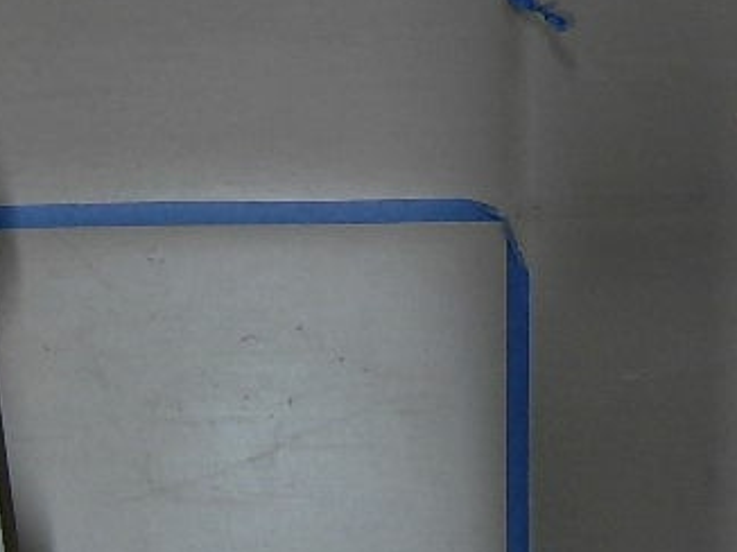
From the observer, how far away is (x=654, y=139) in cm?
44.3

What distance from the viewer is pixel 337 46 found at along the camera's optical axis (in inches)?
17.75

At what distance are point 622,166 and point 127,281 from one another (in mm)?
221

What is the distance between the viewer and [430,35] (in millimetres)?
447

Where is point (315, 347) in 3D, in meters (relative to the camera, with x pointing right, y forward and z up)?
(-0.023, 0.467, -0.032)

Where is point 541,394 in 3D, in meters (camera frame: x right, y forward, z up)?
(0.077, 0.460, -0.053)

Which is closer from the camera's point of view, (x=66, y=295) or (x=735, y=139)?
(x=735, y=139)

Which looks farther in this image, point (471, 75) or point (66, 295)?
point (66, 295)

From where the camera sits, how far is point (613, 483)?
462 millimetres

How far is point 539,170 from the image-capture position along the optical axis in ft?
1.473

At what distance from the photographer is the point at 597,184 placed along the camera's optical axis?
1.467ft

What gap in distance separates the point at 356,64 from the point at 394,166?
4.5cm

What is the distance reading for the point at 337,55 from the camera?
451mm

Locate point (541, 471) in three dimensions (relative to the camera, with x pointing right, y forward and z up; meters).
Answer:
(0.078, 0.464, -0.088)

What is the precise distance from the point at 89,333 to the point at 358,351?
4.70 inches

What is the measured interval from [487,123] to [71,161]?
179mm

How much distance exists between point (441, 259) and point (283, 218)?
71 mm

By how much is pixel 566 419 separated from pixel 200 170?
0.635 ft

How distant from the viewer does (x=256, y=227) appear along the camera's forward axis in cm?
46.3

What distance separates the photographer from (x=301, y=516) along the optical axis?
47.7 centimetres

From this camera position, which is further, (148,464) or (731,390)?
(148,464)
